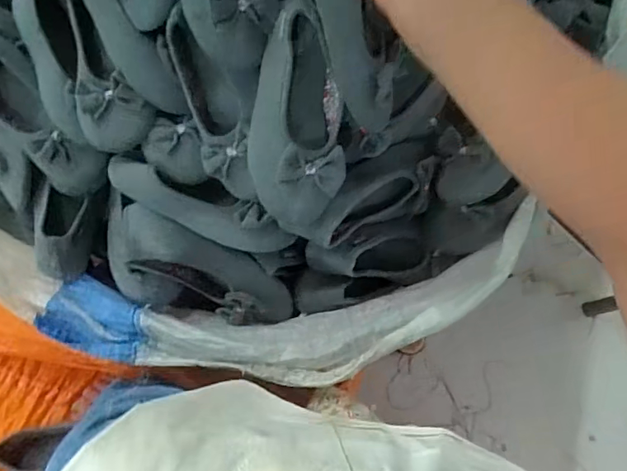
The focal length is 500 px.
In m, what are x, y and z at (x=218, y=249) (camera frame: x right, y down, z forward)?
(-0.120, 0.018, 0.629)

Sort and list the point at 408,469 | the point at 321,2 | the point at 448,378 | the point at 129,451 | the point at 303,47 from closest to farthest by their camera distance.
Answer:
1. the point at 129,451
2. the point at 408,469
3. the point at 321,2
4. the point at 303,47
5. the point at 448,378

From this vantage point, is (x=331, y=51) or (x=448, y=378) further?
(x=448, y=378)

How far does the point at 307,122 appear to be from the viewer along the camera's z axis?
0.554 meters

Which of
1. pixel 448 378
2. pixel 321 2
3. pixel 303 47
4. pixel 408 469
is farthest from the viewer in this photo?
pixel 448 378

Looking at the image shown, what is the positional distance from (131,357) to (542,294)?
0.741 metres

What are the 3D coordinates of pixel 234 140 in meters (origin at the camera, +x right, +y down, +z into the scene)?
(-0.088, -0.106, 0.557)

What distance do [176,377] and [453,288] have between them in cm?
40.4

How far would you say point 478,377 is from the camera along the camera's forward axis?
2.974 ft

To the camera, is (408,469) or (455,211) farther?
(455,211)

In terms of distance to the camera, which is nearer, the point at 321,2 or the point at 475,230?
the point at 321,2

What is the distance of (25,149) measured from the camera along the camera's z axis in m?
0.639

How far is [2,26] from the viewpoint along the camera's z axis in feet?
2.367

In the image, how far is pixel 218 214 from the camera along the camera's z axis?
0.619 m

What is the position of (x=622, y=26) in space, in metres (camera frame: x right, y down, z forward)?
(0.541, -0.367, 0.903)

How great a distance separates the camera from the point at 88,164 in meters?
0.647

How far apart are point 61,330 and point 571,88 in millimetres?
616

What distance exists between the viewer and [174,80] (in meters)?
0.572

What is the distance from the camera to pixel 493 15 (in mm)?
285

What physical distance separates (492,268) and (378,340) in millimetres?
176

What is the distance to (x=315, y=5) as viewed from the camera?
0.493 metres

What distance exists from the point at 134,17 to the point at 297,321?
411 millimetres

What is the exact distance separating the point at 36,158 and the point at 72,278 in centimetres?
16.4
